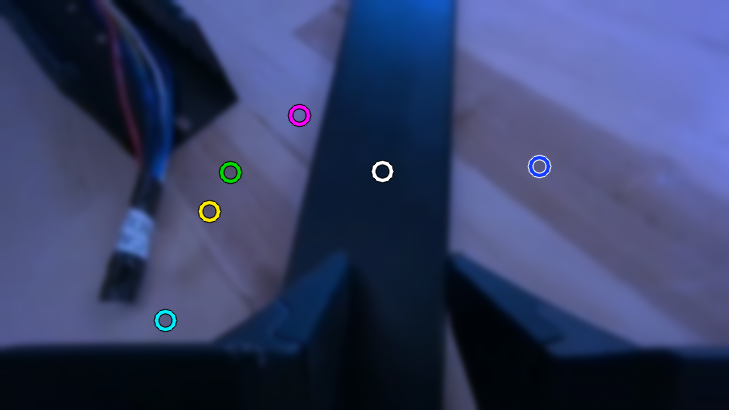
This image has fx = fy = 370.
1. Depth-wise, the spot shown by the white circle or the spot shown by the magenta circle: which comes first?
the spot shown by the white circle
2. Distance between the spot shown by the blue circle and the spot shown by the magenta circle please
~10.0cm
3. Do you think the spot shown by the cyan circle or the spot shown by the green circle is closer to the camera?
the spot shown by the cyan circle
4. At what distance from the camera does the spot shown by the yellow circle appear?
~14.7cm
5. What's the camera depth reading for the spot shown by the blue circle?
~13.2cm
